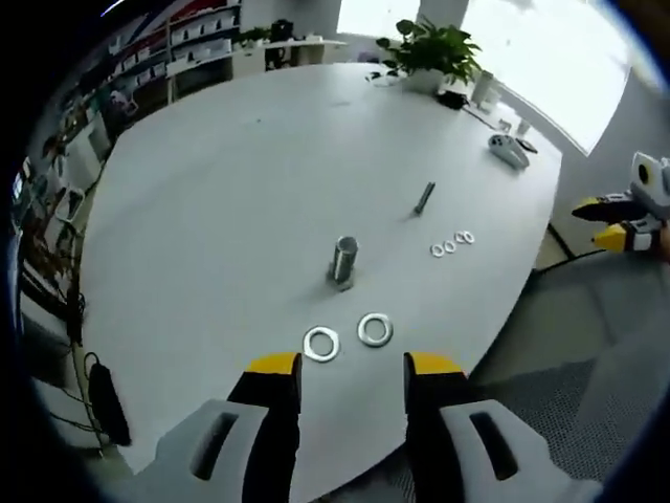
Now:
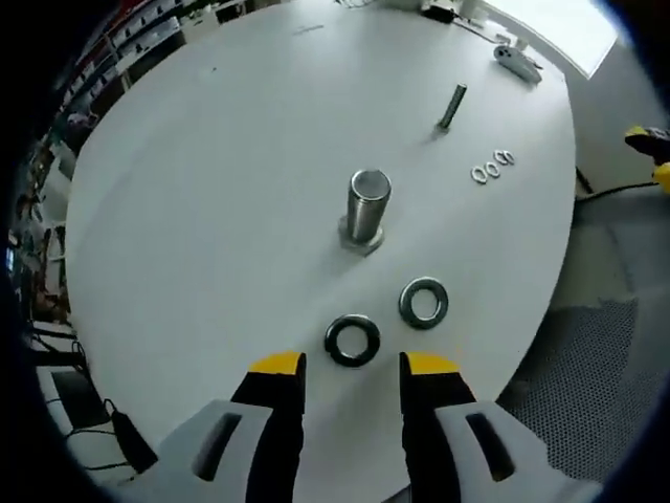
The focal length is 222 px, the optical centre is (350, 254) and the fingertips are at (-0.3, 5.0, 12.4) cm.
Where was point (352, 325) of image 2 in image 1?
[322, 335]
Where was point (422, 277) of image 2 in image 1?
[376, 312]
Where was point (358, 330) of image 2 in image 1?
[326, 338]
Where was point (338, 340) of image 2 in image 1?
[311, 343]
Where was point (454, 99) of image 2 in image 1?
[426, 191]
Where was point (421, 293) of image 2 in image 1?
[373, 323]
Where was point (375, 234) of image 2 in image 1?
[348, 277]
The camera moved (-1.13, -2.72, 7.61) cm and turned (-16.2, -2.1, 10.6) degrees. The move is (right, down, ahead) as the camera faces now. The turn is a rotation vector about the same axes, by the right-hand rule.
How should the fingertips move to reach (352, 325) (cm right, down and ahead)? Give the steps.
Same point in image 1: (322, 335)
Lens distortion: small
Corrected for the turn = (322, 335) rotated by (16.2, 2.1, -10.6) degrees = (340, 272)
Parallax in y = 272 - 325 = -53 px
Pixels from centre = 272 - 254 = 18 px
Depth = (focal length * move down - pixels from centre * move ahead) / parallax = (222 * (-2.72) - 18 * 7.61) / (-53) = (-603.84 - 136.98) / (-53) = -740.82 / (-53) = 14.0 cm
Right of the camera = (x - centre x) * depth / focal length = (352 - 350) * 14.0 / 222 = 0.1 cm
Down from the camera = (y - centre y) * depth / focal length = (325 - 254) * 14.0 / 222 = 4.5 cm
From the fingertips = (right, down, depth) - fingertips = (0.1, 4.5, 14.0) - (-0.3, 5.0, 12.4) = (0.4, -0.5, 1.6) cm
Would closing now pinch that exact spot? no
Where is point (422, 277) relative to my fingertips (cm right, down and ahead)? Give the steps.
Same point in image 1: (376, 312)
Lens distortion: small
Corrected for the turn = (376, 312) rotated by (16.2, 2.1, -10.6) degrees = (388, 242)
Parallax in y = 242 - 277 = -35 px
Pixels from centre = 242 - 254 = -12 px
Depth = (focal length * move down - pixels from centre * move ahead) / parallax = (222 * (-2.72) - (-12) * 7.61) / (-35) = (-603.84 - (-91.32)) / (-35) = -512.52 / (-35) = 14.6 cm
Right of the camera ≈ 5.0 cm
Down from the camera ≈ 1.5 cm
From the fingertips = (right, down, depth) - fingertips = (5.0, 1.5, 14.6) - (-0.3, 5.0, 12.4) = (5.3, -3.5, 2.2) cm
Would closing now pinch that exact spot? no
